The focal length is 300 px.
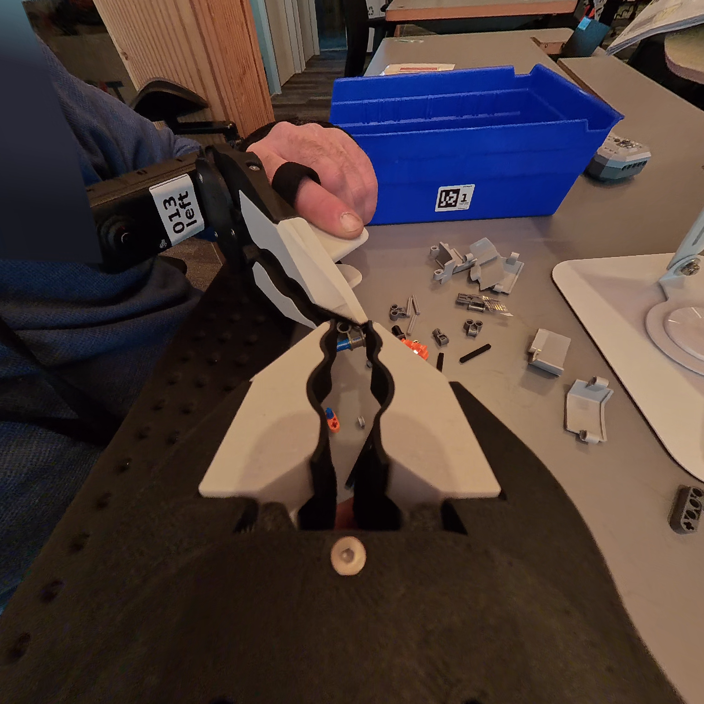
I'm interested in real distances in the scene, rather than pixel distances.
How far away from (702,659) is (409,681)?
8.66 inches

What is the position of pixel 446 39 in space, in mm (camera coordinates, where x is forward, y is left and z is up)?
(1172, -376, 1239)

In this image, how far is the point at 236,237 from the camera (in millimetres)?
192

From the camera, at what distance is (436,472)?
0.07 meters

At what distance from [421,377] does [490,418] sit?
0.077ft

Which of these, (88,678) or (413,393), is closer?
(88,678)

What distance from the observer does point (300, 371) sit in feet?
0.32

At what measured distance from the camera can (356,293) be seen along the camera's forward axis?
0.31 meters

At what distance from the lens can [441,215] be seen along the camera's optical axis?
36.6 cm

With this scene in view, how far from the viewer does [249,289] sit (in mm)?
287

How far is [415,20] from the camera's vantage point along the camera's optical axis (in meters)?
1.28

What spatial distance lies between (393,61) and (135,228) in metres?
1.29

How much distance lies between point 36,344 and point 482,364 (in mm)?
314

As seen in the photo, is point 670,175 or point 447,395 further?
point 670,175

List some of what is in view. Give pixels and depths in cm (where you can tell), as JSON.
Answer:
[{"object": "blue pin", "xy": [343, 345]}, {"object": "desk", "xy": [495, 400], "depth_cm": 22.8}, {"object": "white tray", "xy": [609, 304], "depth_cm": 27.4}, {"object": "glossy blue bin", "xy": [457, 152], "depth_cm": 30.0}]

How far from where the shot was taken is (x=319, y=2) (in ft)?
14.07

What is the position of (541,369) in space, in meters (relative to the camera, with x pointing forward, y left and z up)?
(0.241, -0.155, -0.014)

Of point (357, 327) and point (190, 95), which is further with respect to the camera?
point (190, 95)
